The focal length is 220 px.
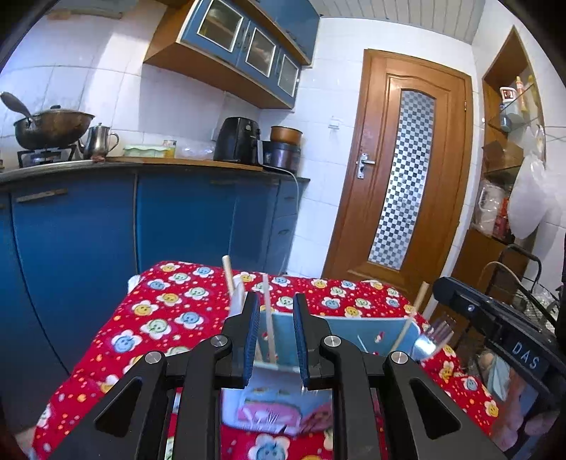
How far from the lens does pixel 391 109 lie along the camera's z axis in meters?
1.14

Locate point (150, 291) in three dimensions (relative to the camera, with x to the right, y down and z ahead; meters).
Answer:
(-0.212, 0.082, 0.314)

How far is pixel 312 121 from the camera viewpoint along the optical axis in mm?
1435

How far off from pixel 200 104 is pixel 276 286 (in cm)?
122.7

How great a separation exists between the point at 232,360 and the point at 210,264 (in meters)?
0.89

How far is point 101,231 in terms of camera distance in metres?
0.44

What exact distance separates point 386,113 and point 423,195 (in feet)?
2.00

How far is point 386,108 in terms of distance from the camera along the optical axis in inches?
45.61

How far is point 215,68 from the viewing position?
82.5 centimetres

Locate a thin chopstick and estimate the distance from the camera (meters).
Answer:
[268,318], 0.169 meters

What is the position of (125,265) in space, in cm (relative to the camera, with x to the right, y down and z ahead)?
(-45.6, 6.9, 53.6)

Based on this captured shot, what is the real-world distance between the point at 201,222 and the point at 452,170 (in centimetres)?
152.6

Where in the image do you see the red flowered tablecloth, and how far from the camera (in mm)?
(159, 318), 265 mm

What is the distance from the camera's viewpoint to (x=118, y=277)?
0.52 metres

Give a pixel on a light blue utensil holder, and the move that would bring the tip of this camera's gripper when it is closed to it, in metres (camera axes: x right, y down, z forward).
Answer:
(375, 334), offset (0.102, 0.062, 0.069)

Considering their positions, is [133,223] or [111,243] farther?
[133,223]

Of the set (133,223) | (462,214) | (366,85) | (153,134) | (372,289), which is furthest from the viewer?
(366,85)

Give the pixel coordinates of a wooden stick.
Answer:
(410, 317)

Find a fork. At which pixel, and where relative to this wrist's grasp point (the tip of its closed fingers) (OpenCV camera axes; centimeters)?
[433, 340], offset (16.0, 6.6, 3.6)

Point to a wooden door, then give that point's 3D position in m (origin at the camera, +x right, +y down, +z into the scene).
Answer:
(399, 170), at (0.808, -0.479, 1.235)

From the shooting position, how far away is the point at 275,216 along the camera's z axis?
130.8 cm

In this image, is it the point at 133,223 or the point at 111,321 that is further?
the point at 133,223

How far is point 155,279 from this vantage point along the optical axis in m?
0.35
